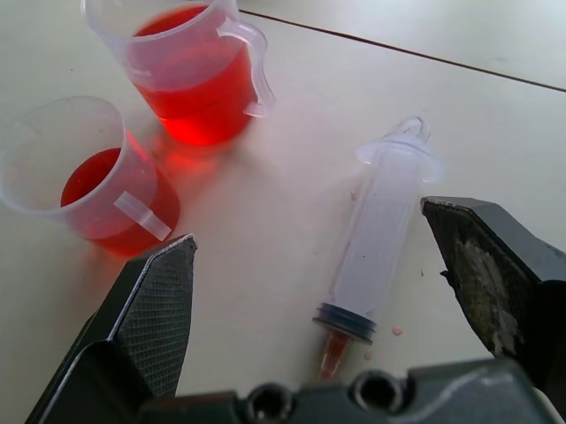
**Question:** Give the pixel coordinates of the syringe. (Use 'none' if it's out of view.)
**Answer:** <380, 231>

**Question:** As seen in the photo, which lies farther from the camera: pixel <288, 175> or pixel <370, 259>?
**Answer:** Pixel <288, 175>.

